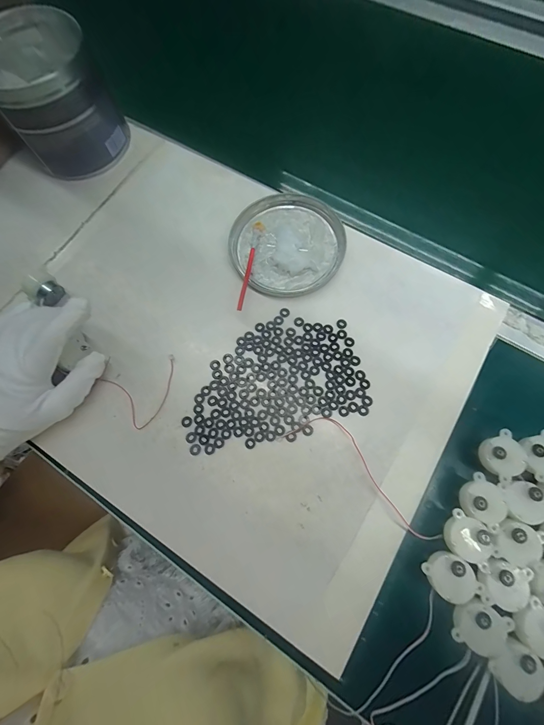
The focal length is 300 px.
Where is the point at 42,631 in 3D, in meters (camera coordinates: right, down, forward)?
(-0.148, 0.173, 0.192)

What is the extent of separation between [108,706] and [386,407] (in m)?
0.289

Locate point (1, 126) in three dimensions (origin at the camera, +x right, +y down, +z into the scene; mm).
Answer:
(-293, -256, 324)

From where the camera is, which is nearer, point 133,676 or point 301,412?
point 133,676

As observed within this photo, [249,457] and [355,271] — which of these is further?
[355,271]

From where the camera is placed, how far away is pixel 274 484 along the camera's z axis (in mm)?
278

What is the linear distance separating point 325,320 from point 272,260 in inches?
3.73

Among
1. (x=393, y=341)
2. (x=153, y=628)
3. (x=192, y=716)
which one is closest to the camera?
(x=192, y=716)

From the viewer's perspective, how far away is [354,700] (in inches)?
9.03

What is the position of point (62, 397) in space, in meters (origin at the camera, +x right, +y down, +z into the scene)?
(-0.197, 0.033, 0.280)

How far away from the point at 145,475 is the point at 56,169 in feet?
1.333

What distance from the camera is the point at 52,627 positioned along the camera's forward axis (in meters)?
0.197

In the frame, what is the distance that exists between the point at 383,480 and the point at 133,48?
0.523 meters

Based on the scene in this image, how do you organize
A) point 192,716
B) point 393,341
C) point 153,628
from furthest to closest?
point 393,341
point 153,628
point 192,716

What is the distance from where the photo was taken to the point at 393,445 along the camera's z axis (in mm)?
286

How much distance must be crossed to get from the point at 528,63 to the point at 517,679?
34.63 inches

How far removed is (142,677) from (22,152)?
0.544m

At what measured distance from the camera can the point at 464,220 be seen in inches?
29.02

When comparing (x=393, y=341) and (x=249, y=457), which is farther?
(x=393, y=341)

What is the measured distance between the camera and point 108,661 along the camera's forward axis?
19.4 centimetres

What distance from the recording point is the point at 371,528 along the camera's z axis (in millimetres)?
263

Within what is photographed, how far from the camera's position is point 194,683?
209 millimetres

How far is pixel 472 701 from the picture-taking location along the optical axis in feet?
0.746
